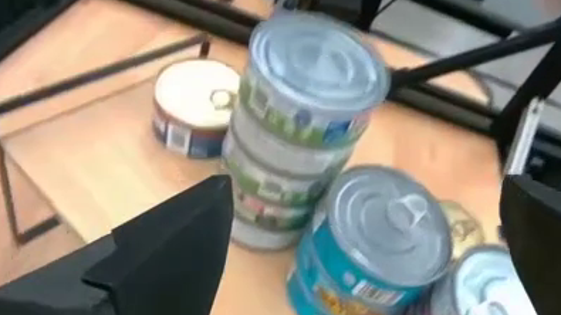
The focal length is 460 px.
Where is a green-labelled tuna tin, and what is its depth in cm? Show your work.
Pixel: (314, 81)
Opposite edges: (250, 57), (376, 106)
Size in pixels = sqrt((376 - 250)^2 + (106 - 57)^2) = 135 px
Real size ≈ 7.7 cm
Distance = focal length * real size / size in pixels = 460 * 7.7 / 135 = 26.2 cm
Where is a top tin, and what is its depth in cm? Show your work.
Pixel: (384, 212)
Opposite edges: (332, 184), (446, 264)
Size in pixels = sqrt((446 - 332)^2 + (264 - 184)^2) = 139 px
Real size ≈ 8.6 cm
Distance = focal length * real size / size in pixels = 460 * 8.6 / 139 = 28.5 cm
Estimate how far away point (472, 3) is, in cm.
105.5
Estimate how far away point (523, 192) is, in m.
0.096
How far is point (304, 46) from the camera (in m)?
0.279
